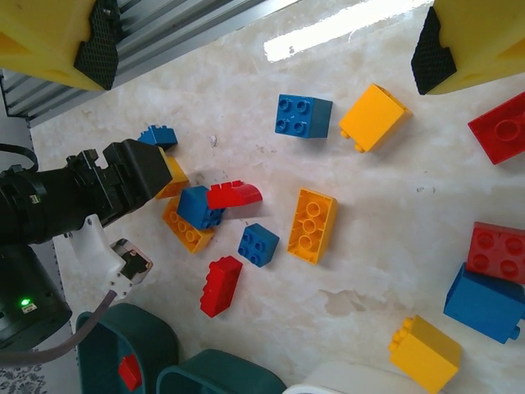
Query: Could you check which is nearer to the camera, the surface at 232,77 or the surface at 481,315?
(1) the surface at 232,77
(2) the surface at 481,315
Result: 2
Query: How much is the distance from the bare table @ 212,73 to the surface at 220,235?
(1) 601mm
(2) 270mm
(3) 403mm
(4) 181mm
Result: 4
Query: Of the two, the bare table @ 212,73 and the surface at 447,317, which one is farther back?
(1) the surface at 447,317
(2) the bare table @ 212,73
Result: 2
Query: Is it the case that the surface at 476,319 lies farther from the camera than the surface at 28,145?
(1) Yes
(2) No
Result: 2
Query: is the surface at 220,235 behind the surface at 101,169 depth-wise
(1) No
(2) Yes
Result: 2
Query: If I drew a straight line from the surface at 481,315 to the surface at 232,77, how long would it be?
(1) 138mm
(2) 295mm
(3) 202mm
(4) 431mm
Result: 2
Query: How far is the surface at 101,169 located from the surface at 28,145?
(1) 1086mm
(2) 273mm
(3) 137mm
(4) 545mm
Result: 4
